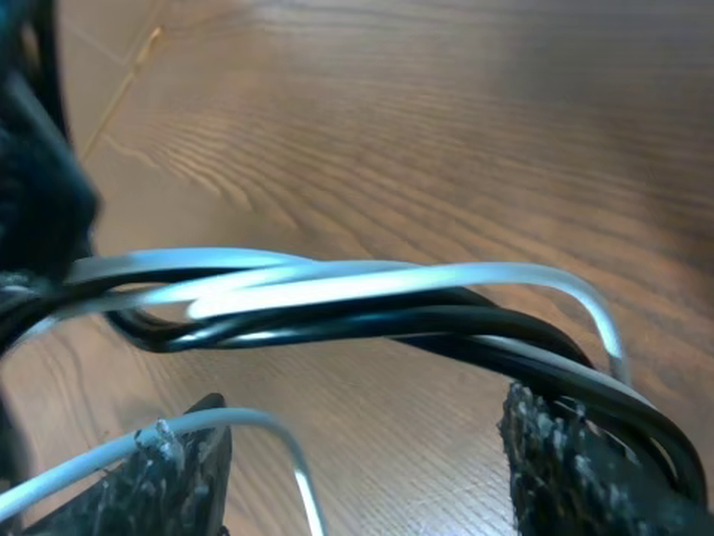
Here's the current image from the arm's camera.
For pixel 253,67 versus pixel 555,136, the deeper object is pixel 253,67.
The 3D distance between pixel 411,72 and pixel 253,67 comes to 24.1 centimeters.
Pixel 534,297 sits 24.7 centimeters from the camera.
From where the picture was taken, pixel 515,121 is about 29.6 centimeters away.
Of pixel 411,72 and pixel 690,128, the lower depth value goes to pixel 690,128.
